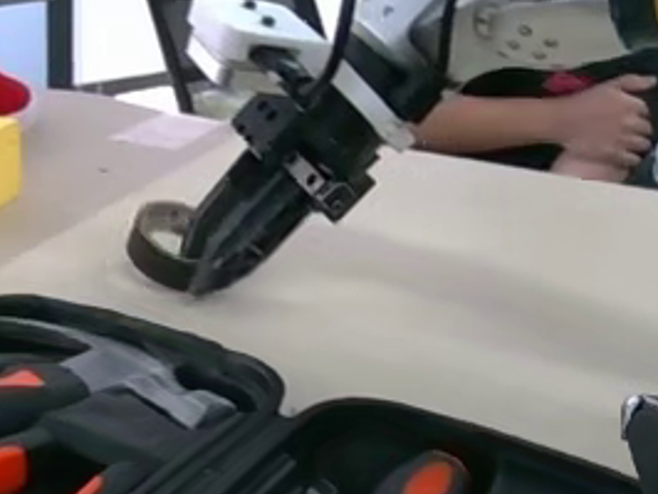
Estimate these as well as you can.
How far does the spot at (253,347) lie from the point of view of this shot? No need to be exact. Don't use digits.
Four hundred thirty-one millimetres.
Say the depth of the spot at (6,309). No need to be exact. Don't use digits.
Three hundred eighty-five millimetres.
how far away is the spot at (288,329) from the camera in this shot
No need to be exact. Don't use digits.
Four hundred fifty-three millimetres.
What's the depth of the spot at (404,398) in this frame? No need to be exact. Don't use digits.
Four hundred two millimetres.
Please report the distance between the lens and the spot at (456,30). No need to be exact. Don't use digits.
Four hundred thirty-three millimetres.
From where the camera sits, does the spot at (139,203) lie nearer than the spot at (552,62)? Write 1 for yes and 0 for no.
0
